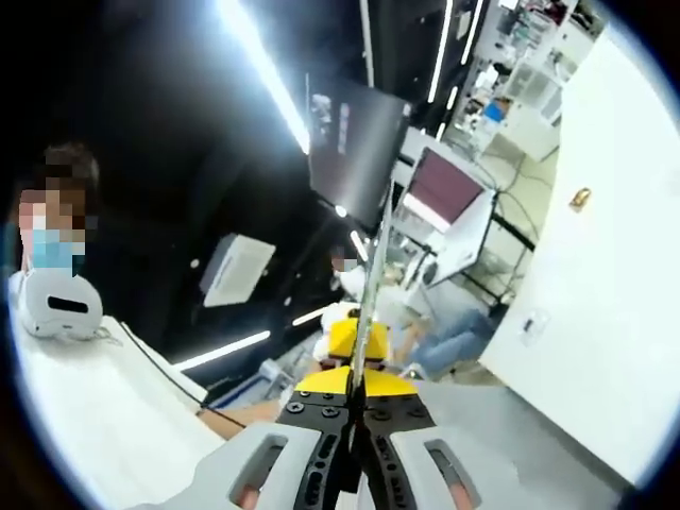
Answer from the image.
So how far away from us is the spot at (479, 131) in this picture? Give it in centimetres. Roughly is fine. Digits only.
237
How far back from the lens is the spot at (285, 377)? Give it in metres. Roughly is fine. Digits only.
3.92
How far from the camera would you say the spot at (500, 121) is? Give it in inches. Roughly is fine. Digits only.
76
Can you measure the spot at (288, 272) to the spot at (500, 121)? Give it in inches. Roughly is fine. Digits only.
161
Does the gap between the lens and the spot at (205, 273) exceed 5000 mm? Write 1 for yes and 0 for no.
0
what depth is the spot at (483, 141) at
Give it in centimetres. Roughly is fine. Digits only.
244
